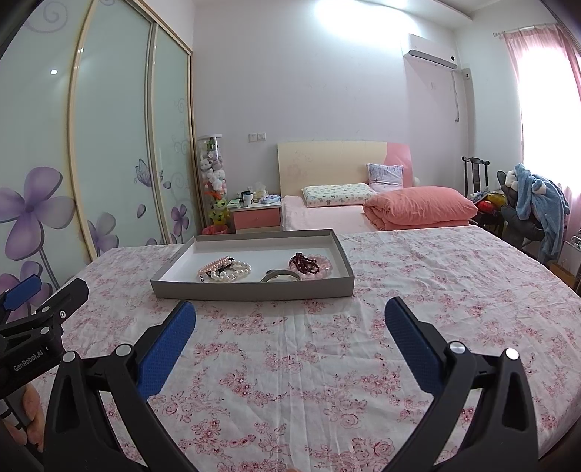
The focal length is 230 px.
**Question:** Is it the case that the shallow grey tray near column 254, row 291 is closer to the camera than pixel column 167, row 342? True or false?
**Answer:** False

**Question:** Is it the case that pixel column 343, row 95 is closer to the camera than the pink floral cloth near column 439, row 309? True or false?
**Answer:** False

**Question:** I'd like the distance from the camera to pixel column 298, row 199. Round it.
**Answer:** 221 cm

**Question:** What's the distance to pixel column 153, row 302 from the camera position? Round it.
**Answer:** 32 cm

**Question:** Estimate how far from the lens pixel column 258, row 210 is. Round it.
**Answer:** 207 cm

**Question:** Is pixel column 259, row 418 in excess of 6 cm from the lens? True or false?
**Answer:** True

